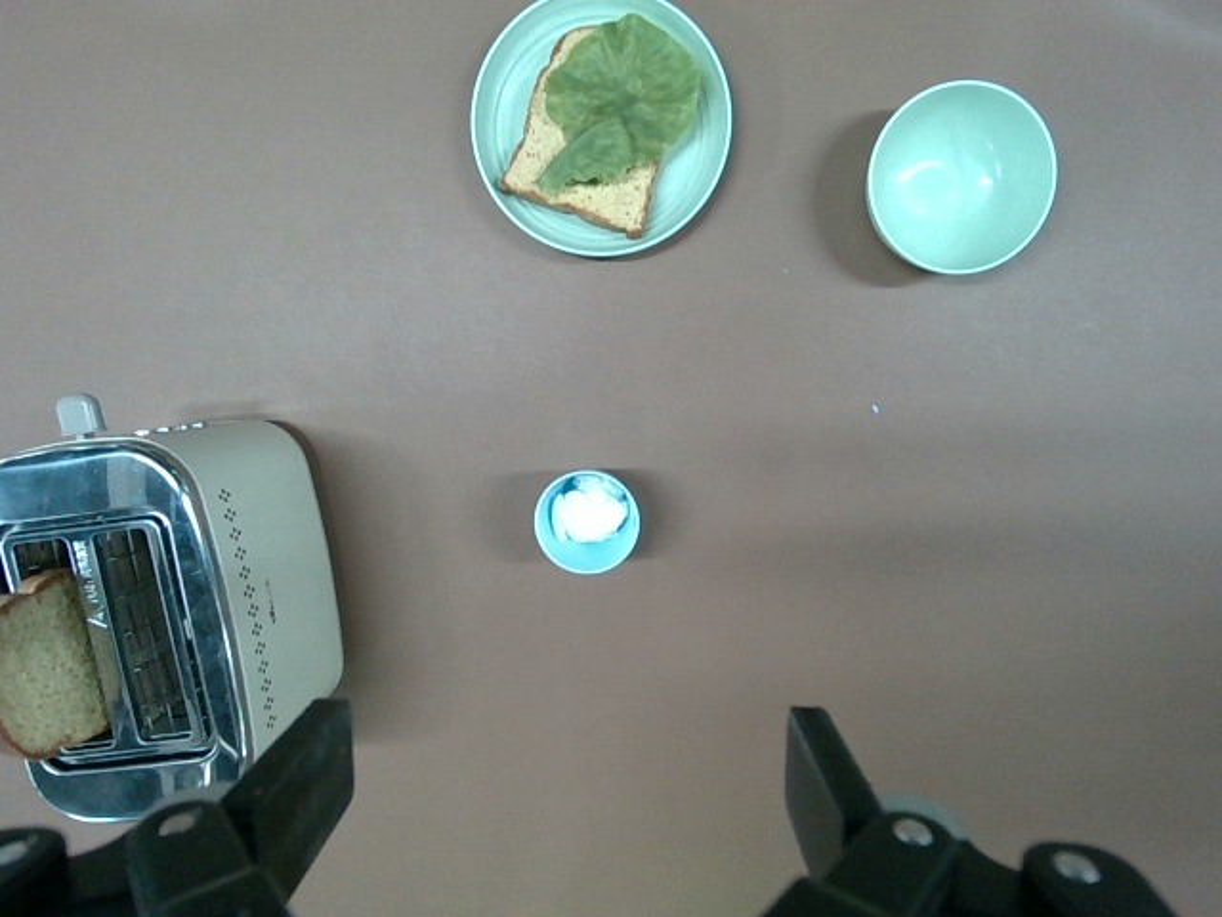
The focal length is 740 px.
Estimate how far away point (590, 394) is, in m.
0.613
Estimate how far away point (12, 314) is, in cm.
61.5
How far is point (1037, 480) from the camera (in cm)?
61.2
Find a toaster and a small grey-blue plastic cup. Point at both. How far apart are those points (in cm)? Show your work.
Toaster: at (184, 526), depth ≈ 45.3 cm
Small grey-blue plastic cup: at (604, 554), depth ≈ 58.9 cm
Gap across the image ≈ 25.9 cm
Depth gap = 58.9 - 45.3 = 13.6 cm
Straight-line distance = sqrt(gap across the image^2 + depth gap^2) = sqrt(25.9^2 + 13.6^2) = 29.3 cm
